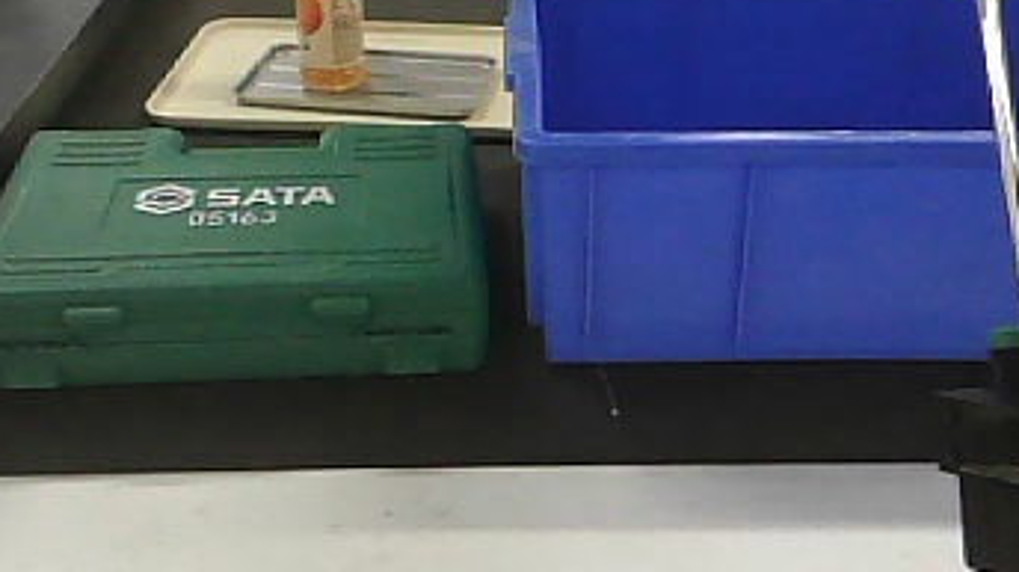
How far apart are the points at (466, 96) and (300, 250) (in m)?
0.444
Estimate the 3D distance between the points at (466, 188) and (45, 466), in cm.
34.7
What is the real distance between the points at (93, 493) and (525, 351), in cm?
29.8
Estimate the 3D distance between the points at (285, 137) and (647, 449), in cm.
50.8
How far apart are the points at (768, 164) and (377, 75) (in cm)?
63.1
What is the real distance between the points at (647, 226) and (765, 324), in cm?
10.6
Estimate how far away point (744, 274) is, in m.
0.932
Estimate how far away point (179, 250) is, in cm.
97.1
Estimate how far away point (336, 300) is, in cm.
93.2
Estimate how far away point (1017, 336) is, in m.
0.369
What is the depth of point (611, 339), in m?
0.954
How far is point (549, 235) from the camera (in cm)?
93.8
